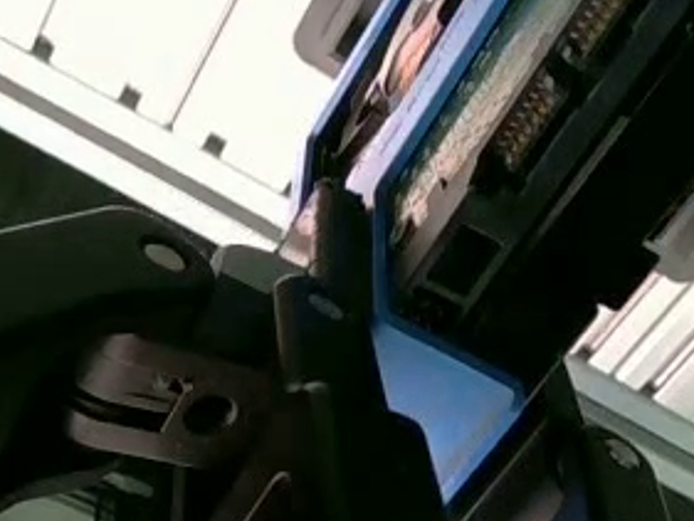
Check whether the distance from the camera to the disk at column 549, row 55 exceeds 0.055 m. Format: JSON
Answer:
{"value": true}
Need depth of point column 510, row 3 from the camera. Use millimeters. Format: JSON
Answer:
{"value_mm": 151}
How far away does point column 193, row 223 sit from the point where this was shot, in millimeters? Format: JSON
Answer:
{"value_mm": 440}
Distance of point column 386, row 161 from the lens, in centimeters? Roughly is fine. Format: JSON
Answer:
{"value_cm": 17}
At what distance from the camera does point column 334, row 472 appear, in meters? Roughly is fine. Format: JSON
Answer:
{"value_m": 0.09}
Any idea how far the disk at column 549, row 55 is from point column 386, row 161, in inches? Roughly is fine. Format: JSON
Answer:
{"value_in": 2}
